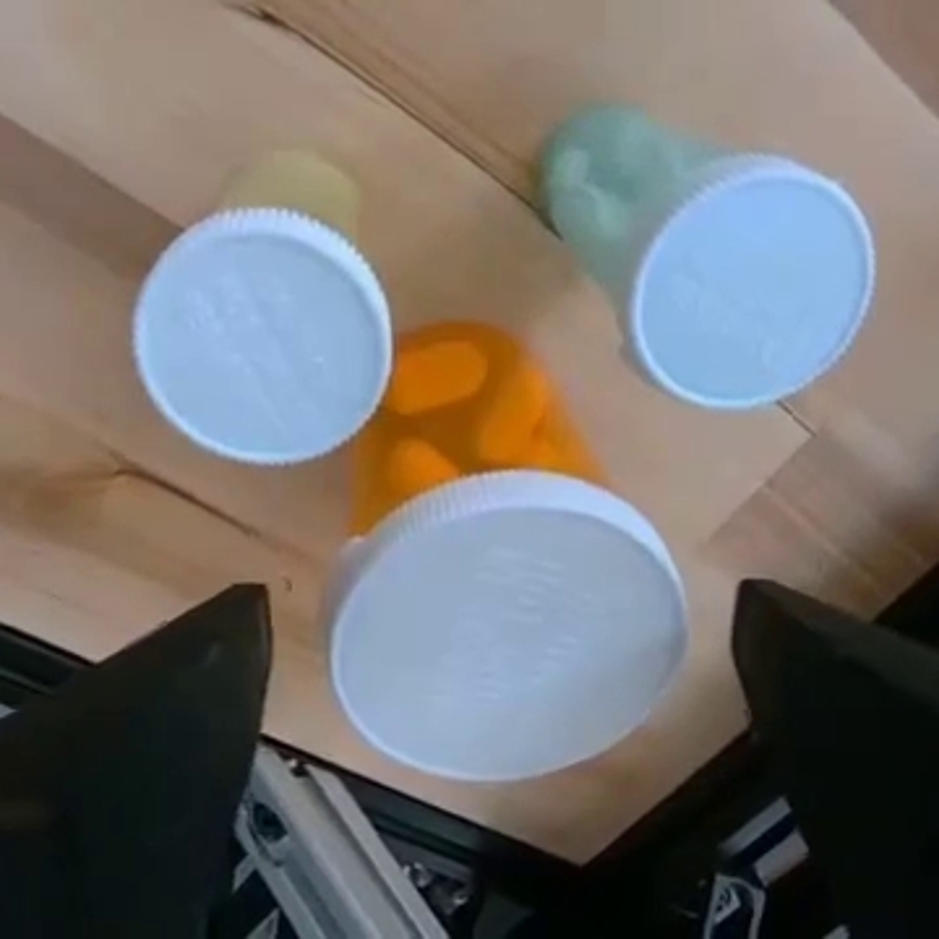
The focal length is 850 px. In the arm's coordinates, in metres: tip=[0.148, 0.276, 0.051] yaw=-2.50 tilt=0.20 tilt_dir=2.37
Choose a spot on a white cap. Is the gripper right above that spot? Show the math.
White cap: pixel (507, 590)
Where the gripper would land: (516, 611)
Gap right in the image: about -0.003 m
Gap up in the image: about 0.008 m
Image right, in the arm's axes = (cos(yaw), sin(yaw)) = (cos(-2.50), sin(-2.50)) = (-0.801, -0.598)
Image up, in the arm's axes = (-sin(yaw), cos(yaw)) = (0.598, -0.801)
Move = gap right * image right + gap up * image up = -0.003 * (-0.801, -0.598) + 0.008 * (0.598, -0.801) = (0.007, -0.005) m
Goal = tip + move = (0.148, 0.276) + (0.007, -0.005) = (0.155, 0.271) m
Distance to move = sqrt(0.007^2 + (-0.005)^2) = 0.009 m
Lined up (within 0.02 m)? 0.009 < 0.02, so yes
